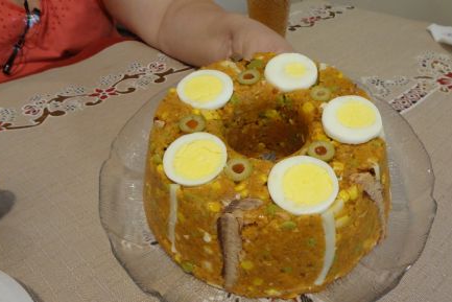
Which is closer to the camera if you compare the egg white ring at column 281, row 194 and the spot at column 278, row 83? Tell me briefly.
The egg white ring at column 281, row 194 is closer.
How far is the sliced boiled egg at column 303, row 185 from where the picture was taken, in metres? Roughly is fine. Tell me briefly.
Roughly 0.47 meters.
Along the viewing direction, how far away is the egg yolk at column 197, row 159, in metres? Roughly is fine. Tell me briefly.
Around 0.49 meters.
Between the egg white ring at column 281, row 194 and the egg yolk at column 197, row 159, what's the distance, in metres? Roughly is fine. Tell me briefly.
It's about 0.07 meters.
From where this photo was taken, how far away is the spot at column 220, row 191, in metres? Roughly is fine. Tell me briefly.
The depth is 0.48 meters.
